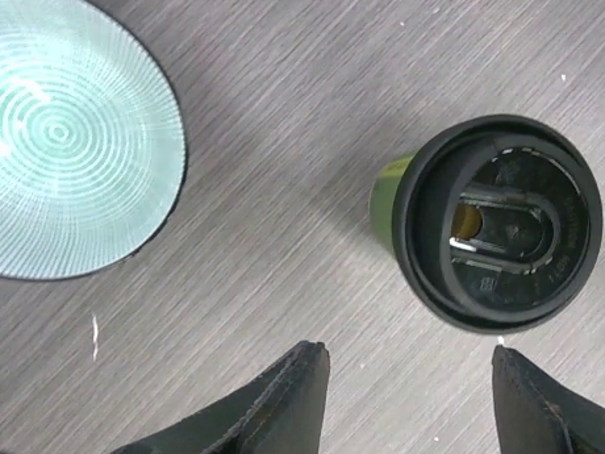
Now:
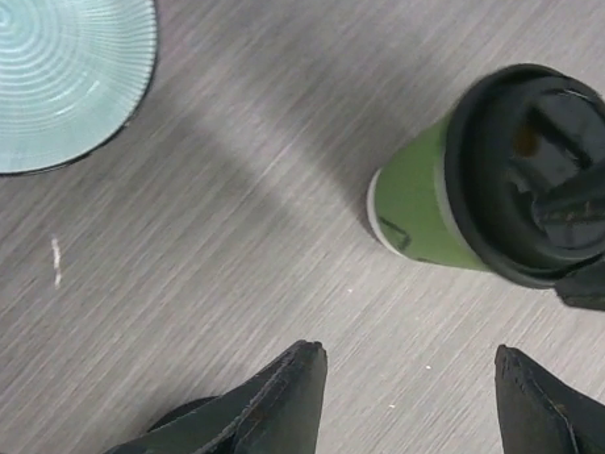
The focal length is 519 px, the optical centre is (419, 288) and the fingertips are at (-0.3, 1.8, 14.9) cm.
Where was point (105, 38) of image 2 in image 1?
[146, 150]
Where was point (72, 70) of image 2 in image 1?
[118, 175]
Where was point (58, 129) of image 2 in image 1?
[102, 229]
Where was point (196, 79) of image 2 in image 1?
[227, 175]
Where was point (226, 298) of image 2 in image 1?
[245, 370]
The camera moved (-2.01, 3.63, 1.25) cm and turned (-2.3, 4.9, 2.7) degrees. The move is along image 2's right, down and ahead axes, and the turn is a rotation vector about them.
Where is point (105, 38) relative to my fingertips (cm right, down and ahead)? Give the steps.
In image 1: (146, 150)
Lens distortion: small
With the camera's turn undone = (146, 150) rotated by (2.3, -4.9, -2.7) degrees = (76, 135)
Parallax in y = 135 - 38 = 97 px
Pixels from centre = 135 - 288 = -153 px
Depth = (focal length × move down - pixels from centre × move ahead) / parallax = (519 × 3.63 - (-153) × 1.25) / 97 = (1883.97 - (-191.25)) / 97 = 2075.22 / 97 = 21.4 cm
Right of the camera ≈ -13.2 cm
Down from the camera ≈ -10.4 cm
Offset = (right, down, depth) - fingertips = (-13.2, -10.4, 21.4) - (-0.3, 1.8, 14.9) = (-12.9, -12.2, 6.5) cm
If I closed now, would that point be between the fingertips? no
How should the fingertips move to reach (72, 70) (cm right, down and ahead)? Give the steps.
In image 1: (118, 175)
Lens distortion: small
With the camera's turn undone = (118, 175) rotated by (2.3, -4.9, -2.7) degrees = (46, 162)
Parallax in y = 162 - 70 = 92 px
Pixels from centre = 162 - 288 = -126 px
Depth = (focal length × move down - pixels from centre × move ahead) / parallax = (519 × 3.63 - (-126) × 1.25) / 92 = (1883.97 - (-157.5)) / 92 = 2041.47 / 92 = 22.2 cm
Right of the camera ≈ -15.1 cm
Down from the camera ≈ -9.5 cm
Offset = (right, down, depth) - fingertips = (-15.1, -9.5, 22.2) - (-0.3, 1.8, 14.9) = (-14.8, -11.3, 7.3) cm
If I closed now, would that point be between the fingertips? no
